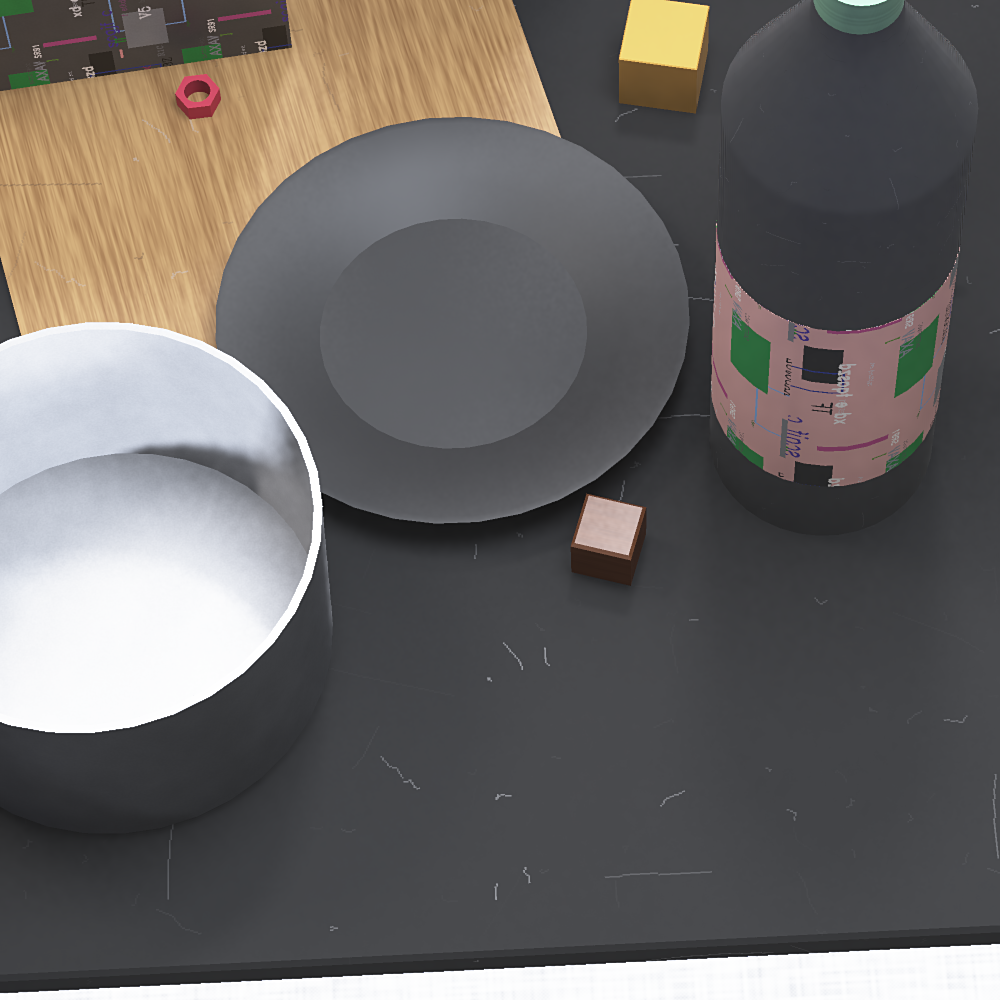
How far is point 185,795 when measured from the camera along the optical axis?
144.6cm

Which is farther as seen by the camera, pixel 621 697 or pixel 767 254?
pixel 621 697

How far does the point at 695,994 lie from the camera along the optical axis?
3.822ft

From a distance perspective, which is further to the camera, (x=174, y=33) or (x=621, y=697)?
(x=174, y=33)

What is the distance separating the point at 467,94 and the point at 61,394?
9.31 inches

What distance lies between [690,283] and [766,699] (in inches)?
7.41

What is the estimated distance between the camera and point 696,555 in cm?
151.5

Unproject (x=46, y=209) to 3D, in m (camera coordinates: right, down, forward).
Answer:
(-0.186, -0.119, 1.598)

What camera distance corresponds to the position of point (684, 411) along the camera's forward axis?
154.6cm

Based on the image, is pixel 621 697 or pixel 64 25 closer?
pixel 621 697

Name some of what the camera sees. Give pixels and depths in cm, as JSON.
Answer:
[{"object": "plate", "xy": [458, 316], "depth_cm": 156.3}, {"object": "cube", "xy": [608, 539], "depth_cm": 149.3}]

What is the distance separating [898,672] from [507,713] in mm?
150

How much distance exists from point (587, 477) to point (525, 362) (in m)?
0.066

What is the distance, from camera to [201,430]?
1509 millimetres

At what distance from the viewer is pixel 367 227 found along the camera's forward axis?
5.187 ft

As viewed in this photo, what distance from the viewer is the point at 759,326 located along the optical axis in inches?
55.13

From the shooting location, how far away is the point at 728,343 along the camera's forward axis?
1436 mm

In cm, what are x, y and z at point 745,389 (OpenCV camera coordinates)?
(9.1, -4.1, 144.7)
